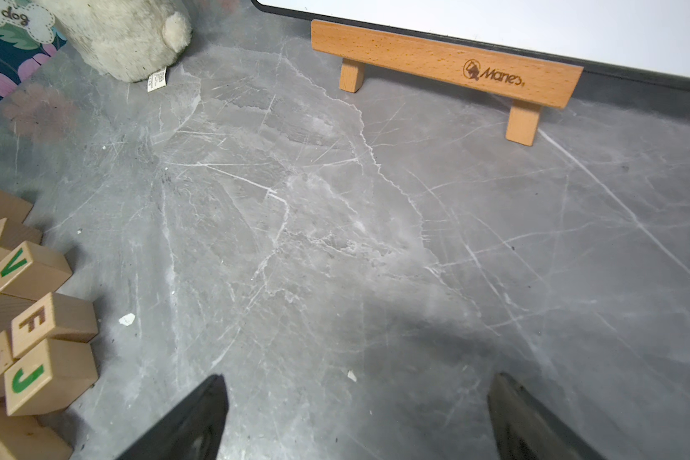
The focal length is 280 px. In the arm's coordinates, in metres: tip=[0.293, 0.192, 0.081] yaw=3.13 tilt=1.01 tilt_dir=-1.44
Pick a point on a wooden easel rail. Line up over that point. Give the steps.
Wooden easel rail: pixel (443, 61)
Going straight down, the gripper lands at: (378, 397)
Gap right in the picture ≈ 0.057 m
Gap up in the picture ≈ 0.178 m
Picture right, in the arm's axes = (cos(yaw), sin(yaw)) = (cos(3.13), sin(3.13)) = (-1.000, 0.012)
Picture up, in the arm's axes = (-sin(yaw), cos(yaw)) = (-0.012, -1.000)
Move = gap right × picture right + gap up × picture up = 0.057 × (-1.000, 0.012) + 0.178 × (-0.012, -1.000) = (-0.059, -0.177) m
Goal = tip + move = (0.293, 0.192) + (-0.059, -0.177) = (0.234, 0.015) m
Length of the move = √((-0.059)² + (-0.177)²) = 0.187 m
Lined up before moving (within 0.02 m)? 0.187 ≥ 0.02, so no
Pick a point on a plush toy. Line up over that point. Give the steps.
Plush toy: pixel (120, 29)
Going straight down, the gripper lands at: (378, 397)
Gap right in the picture ≈ -0.259 m
Gap up in the picture ≈ 0.321 m
Picture right, in the arm's axes = (cos(yaw), sin(yaw)) = (cos(3.13), sin(3.13)) = (-1.000, 0.012)
Picture up, in the arm's axes = (-sin(yaw), cos(yaw)) = (-0.012, -1.000)
Move = gap right × picture right + gap up × picture up = -0.259 × (-1.000, 0.012) + 0.321 × (-0.012, -1.000) = (0.255, -0.324) m
Goal = tip + move = (0.293, 0.192) + (0.255, -0.324) = (0.548, -0.132) m
Length of the move = √(0.255² + (-0.324)²) = 0.412 m
Lined up before moving (within 0.02 m)? 0.412 ≥ 0.02, so no
